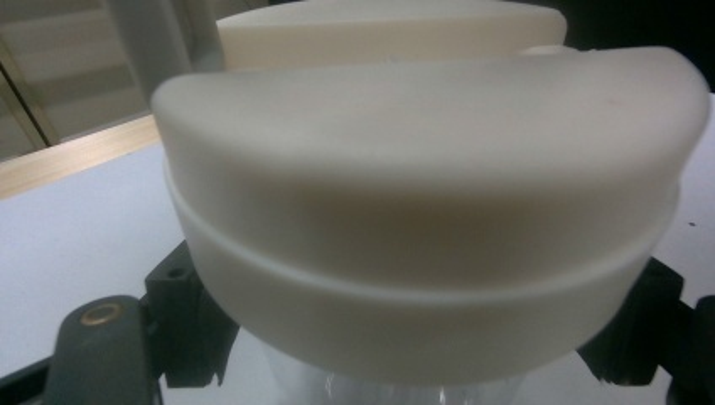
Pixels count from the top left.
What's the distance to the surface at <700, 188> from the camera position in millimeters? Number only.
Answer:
227
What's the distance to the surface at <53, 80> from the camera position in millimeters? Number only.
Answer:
1069
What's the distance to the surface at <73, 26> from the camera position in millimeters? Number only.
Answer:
1056
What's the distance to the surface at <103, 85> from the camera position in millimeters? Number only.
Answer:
1172
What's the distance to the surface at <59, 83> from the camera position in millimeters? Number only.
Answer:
1085
